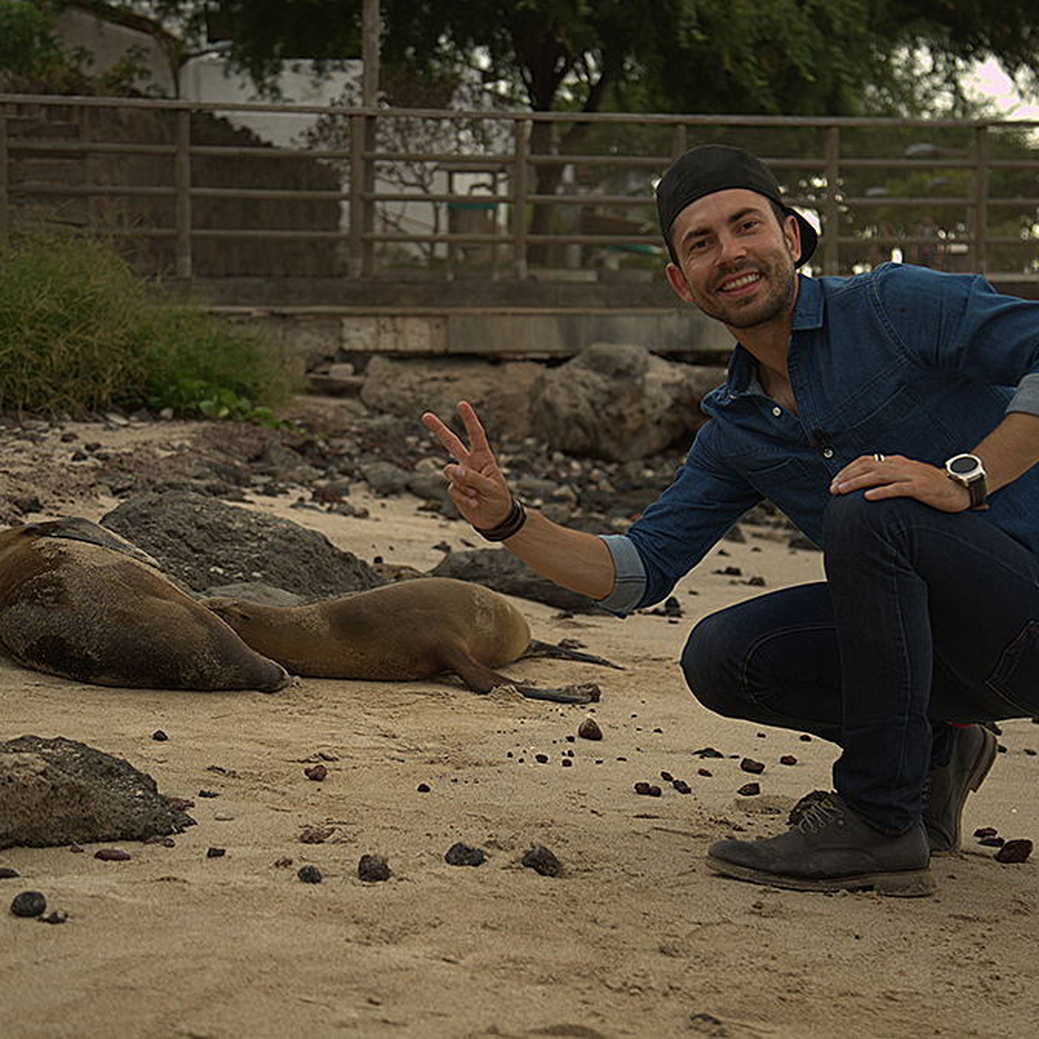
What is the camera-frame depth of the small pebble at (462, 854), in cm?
273.4
